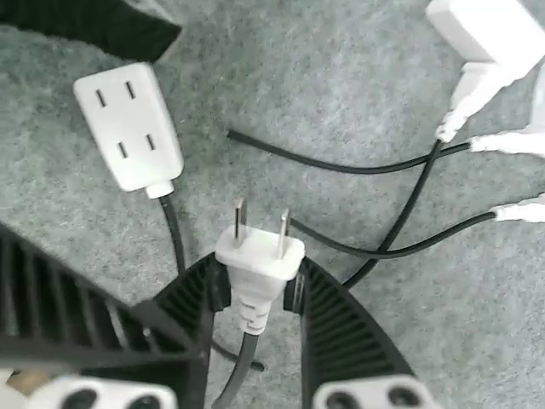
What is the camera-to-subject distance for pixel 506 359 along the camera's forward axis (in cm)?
26.2

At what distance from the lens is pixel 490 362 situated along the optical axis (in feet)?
0.854

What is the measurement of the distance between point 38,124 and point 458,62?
0.200 meters

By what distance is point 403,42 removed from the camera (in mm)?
184

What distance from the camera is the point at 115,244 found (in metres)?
0.193

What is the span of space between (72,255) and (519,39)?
228 millimetres

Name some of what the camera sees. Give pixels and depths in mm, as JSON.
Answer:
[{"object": "two-prong plug", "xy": [257, 254], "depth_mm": 108}]

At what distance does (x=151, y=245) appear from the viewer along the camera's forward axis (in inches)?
7.71

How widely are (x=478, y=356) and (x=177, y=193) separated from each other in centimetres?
22.2

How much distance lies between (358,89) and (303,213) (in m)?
0.068

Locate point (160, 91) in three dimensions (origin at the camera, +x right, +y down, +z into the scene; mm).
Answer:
(-53, -50, 170)

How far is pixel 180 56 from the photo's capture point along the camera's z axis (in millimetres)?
171

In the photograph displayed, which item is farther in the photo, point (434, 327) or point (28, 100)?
point (434, 327)

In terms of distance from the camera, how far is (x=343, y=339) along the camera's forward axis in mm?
90

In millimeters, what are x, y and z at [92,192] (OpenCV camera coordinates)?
(-89, -6, 183)

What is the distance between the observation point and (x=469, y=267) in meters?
0.233

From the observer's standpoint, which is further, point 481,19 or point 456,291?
point 456,291
